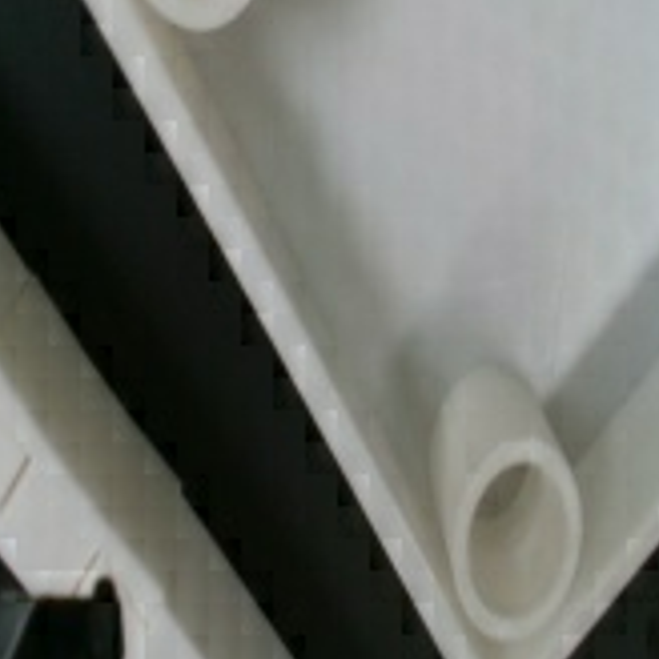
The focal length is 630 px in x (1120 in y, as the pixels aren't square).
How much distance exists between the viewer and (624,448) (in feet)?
0.551

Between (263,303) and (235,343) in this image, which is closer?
(263,303)

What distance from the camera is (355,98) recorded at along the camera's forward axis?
0.154 meters

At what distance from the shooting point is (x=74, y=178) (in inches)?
6.12

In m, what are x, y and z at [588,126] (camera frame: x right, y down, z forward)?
(0.066, -0.029, 0.160)

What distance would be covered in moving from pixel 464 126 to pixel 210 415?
7.8cm

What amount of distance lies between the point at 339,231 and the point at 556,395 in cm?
6.6

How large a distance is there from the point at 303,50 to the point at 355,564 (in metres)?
0.082

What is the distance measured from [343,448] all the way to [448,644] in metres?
0.039

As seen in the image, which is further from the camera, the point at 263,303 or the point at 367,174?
the point at 367,174

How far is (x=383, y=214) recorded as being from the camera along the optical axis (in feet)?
0.525

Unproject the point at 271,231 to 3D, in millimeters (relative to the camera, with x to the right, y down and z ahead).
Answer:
(-14, -13, 151)

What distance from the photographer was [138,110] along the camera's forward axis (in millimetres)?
153

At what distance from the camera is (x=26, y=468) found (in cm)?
14.2

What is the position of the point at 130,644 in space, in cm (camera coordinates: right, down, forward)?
(-4.7, 4.2, 15.4)

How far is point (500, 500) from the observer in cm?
17.5

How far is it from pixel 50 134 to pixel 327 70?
6.7 cm

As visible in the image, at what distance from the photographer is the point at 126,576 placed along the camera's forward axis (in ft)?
0.491

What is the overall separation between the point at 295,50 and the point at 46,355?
7.2cm

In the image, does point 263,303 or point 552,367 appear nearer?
point 263,303

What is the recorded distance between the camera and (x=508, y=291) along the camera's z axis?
167mm
